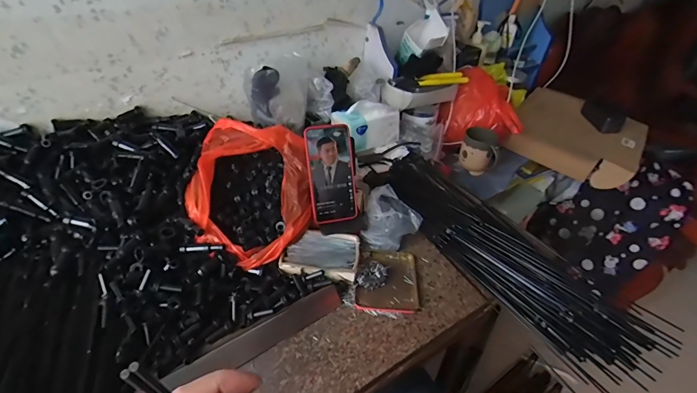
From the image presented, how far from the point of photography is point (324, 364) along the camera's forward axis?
1.621 feet

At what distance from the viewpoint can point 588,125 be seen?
1.062m

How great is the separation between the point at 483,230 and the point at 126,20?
758 millimetres

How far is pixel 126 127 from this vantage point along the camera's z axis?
711mm

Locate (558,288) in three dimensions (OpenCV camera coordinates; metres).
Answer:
(0.325, 0.142, 0.553)

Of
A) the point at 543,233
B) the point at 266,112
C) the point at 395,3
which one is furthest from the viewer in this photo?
the point at 543,233

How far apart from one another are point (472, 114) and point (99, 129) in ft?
2.786

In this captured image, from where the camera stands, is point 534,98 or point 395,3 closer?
point 395,3

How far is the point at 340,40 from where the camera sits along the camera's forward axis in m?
0.930

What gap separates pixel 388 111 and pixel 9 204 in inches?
28.42

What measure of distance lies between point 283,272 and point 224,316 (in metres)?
0.108

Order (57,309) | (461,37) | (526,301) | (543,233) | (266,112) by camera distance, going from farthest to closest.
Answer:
1. (543,233)
2. (461,37)
3. (266,112)
4. (526,301)
5. (57,309)

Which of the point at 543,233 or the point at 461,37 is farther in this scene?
the point at 543,233

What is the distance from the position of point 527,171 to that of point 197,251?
3.206ft

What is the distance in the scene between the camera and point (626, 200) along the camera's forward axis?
114.0cm

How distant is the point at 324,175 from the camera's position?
24.00 inches

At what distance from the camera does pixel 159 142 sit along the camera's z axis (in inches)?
26.29

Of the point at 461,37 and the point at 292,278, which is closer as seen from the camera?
the point at 292,278

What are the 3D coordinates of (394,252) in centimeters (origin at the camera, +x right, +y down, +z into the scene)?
(8.3, 10.2, 64.8)

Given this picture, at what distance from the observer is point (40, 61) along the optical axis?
24.37 inches

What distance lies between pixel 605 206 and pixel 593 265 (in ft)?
0.692

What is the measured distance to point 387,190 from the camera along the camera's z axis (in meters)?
0.695

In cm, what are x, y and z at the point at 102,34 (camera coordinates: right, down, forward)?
(-44.6, -29.2, 64.9)
